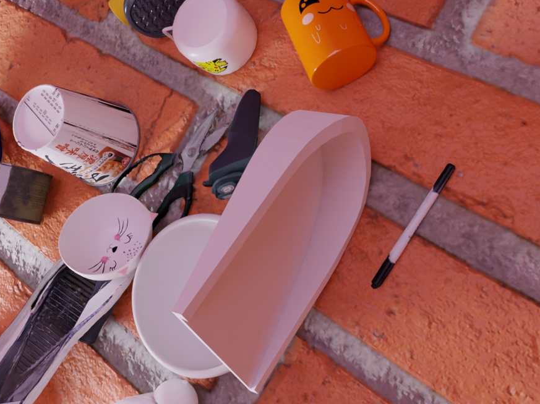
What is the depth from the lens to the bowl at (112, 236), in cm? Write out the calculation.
Edge pixels: (58, 237), (151, 236)
Real span parallel to the image plane ≈ 11.5 cm
Apparent span = √((151 − 58)² + (237 − 236)²) = 93 px
Focal length ≈ 570 px
Distance from the camera = focal length × real span ÷ apparent span = 570 × 11.5 ÷ 93 = 70.5 cm
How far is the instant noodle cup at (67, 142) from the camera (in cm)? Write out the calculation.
Edge pixels: (20, 99), (133, 161)
Real span parallel to the image plane ≈ 16.8 cm
Apparent span = √((133 − 20)² + (161 − 99)²) = 129 px
Distance from the camera = focal length × real span ÷ apparent span = 570 × 16.8 ÷ 129 = 74.2 cm
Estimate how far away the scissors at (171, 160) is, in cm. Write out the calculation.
Edge pixels: (129, 193), (229, 126)
Real span parallel to the image plane ≈ 15.6 cm
Apparent span = √((229 − 129)² + (193 − 126)²) = 120 px
Distance from the camera = focal length × real span ÷ apparent span = 570 × 15.6 ÷ 120 = 74.1 cm
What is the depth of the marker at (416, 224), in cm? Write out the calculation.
Edge pixels: (453, 164), (372, 288)
Real span parallel to the image plane ≈ 15.3 cm
Apparent span = √((453 − 372)² + (288 − 164)²) = 148 px
Distance from the camera = focal length × real span ÷ apparent span = 570 × 15.3 ÷ 148 = 58.9 cm
